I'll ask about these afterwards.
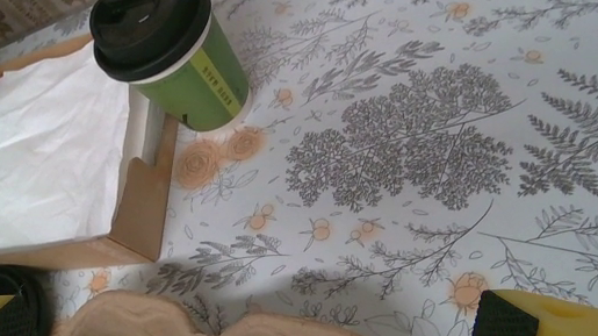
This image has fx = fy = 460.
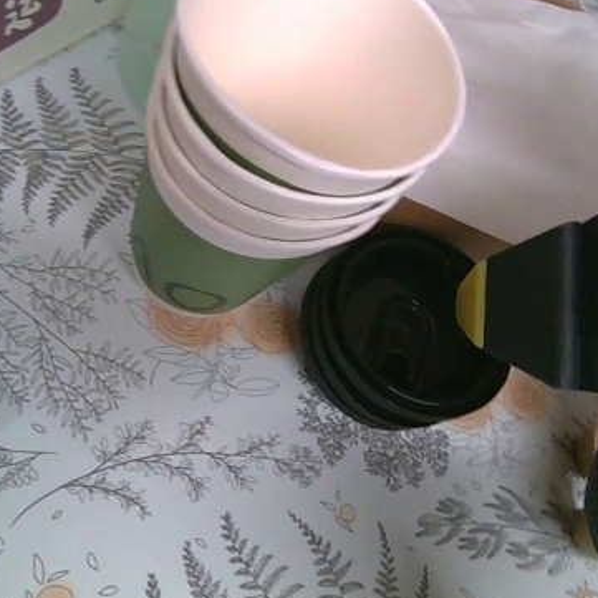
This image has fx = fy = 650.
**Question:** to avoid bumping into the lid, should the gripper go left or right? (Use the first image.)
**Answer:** right

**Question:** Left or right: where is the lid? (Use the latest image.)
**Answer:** right

